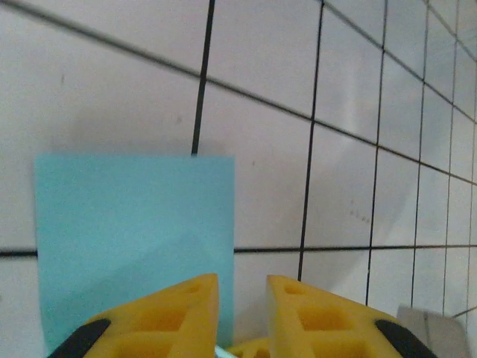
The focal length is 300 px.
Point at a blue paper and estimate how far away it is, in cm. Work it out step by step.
Pixel: (130, 227)
Endpoints: (38, 253), (232, 248)
Apparent size = sqrt((232 - 38)^2 + (253 - 248)^2) = 194 px
Real size ≈ 10.1 cm
Depth = focal length * real size / apparent size = 300 * 10.1 / 194 = 15.6 cm
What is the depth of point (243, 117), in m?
0.19
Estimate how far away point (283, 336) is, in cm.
6.1
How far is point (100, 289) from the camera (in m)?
0.14
